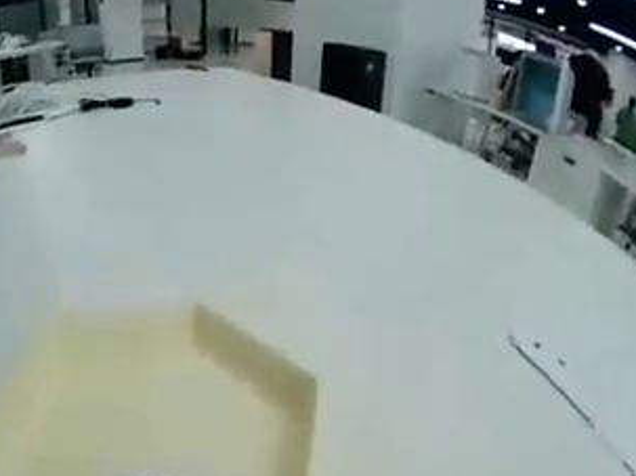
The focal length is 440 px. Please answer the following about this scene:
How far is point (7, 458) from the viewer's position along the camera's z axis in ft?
0.614

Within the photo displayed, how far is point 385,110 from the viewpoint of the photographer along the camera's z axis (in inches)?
111.92

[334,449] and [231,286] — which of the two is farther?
[231,286]

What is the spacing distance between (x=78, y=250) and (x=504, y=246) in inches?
22.45

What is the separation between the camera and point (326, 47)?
2726 mm

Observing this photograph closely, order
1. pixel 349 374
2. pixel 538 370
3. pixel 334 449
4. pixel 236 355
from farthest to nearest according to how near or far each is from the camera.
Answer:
pixel 538 370 > pixel 349 374 > pixel 236 355 > pixel 334 449

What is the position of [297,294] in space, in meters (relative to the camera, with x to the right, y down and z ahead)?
(-0.020, 0.053, 0.412)

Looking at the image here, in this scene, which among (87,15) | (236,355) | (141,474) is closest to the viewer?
(141,474)

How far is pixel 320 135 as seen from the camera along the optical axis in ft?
3.056

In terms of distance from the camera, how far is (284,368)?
0.283 m

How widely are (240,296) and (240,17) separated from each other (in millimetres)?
6401

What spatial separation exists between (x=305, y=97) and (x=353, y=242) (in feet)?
3.026

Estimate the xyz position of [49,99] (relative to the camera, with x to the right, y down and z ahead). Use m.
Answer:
(-0.695, -0.424, 1.024)

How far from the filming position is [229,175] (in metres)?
0.655

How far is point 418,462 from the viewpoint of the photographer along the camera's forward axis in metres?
0.273

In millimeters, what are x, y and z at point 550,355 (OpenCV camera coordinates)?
(258, 103, 416)

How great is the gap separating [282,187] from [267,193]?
35 millimetres

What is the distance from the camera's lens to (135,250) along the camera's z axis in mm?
431

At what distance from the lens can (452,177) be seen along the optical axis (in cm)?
85.5

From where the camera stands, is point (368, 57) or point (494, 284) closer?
point (494, 284)

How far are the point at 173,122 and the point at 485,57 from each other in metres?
2.146

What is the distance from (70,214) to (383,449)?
0.441 m

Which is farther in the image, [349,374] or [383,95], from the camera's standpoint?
[383,95]
